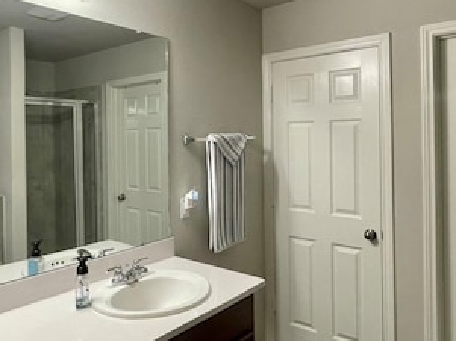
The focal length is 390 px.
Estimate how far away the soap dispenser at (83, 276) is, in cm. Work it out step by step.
Edge pixels: (83, 249), (83, 309)
Real size ≈ 21.9 cm
Apparent size = 309 - 249 = 60 px
Distance = focal length · real size / apparent size = 390 · 21.9 / 60 = 142.3 cm
